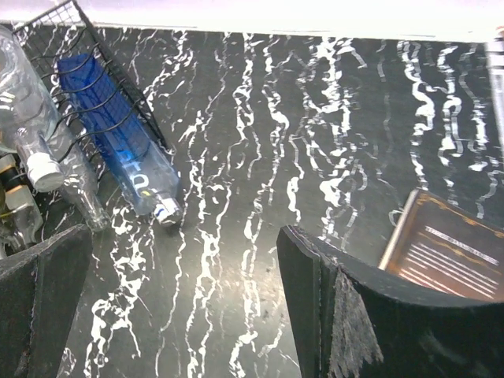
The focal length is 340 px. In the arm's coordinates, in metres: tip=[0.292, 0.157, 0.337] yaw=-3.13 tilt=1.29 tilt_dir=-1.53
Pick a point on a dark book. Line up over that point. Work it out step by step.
Dark book: at (453, 253)
Spot straight below the gripper: (226, 306)
Offset right in the picture ≈ 0.289 m
Offset up in the picture ≈ 0.053 m
Picture right, in the arm's axes = (cos(yaw), sin(yaw)) = (cos(-3.13), sin(-3.13)) = (-1.000, -0.012)
Picture up, in the arm's axes = (-sin(yaw), cos(yaw)) = (0.012, -1.000)
Move = offset right × picture right + offset up × picture up = 0.289 × (-1.000, -0.012) + 0.053 × (0.012, -1.000) = (-0.288, -0.056) m
Target = tip + move = (0.292, 0.157) + (-0.288, -0.056) = (0.004, 0.101) m
Length of the move = √((-0.288)² + (-0.056)²) = 0.293 m
Lined up before the move (within 0.02 m)? 0.293 ≥ 0.02, so no
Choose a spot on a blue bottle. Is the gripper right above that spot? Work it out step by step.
Blue bottle: at (140, 168)
Spot straight below the gripper: (226, 306)
Offset right in the picture ≈ -0.111 m
Offset up in the picture ≈ 0.182 m
Picture right, in the arm's axes = (cos(yaw), sin(yaw)) = (cos(-3.13), sin(-3.13)) = (-1.000, -0.012)
Picture up, in the arm's axes = (-sin(yaw), cos(yaw)) = (0.012, -1.000)
Move = offset right × picture right + offset up × picture up = -0.111 × (-1.000, -0.012) + 0.182 × (0.012, -1.000) = (0.113, -0.181) m
Target = tip + move = (0.292, 0.157) + (0.113, -0.181) = (0.405, -0.024) m
Length of the move = √(0.113² + (-0.181)²) = 0.213 m
Lined up (within 0.02 m)? 0.213 ≥ 0.02, so no
